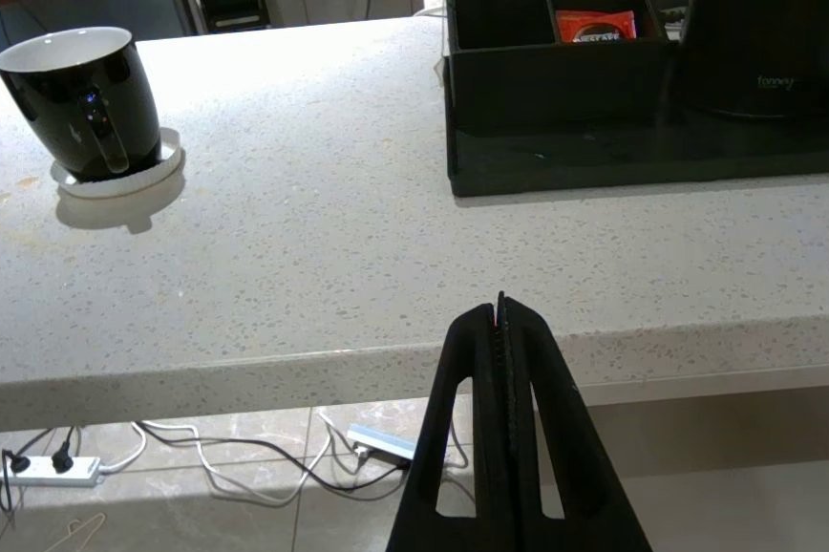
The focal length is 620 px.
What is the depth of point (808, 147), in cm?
44.6
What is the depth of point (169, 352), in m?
0.33
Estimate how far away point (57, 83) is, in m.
0.40
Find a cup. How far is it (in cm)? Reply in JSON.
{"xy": [73, 73], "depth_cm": 39.6}
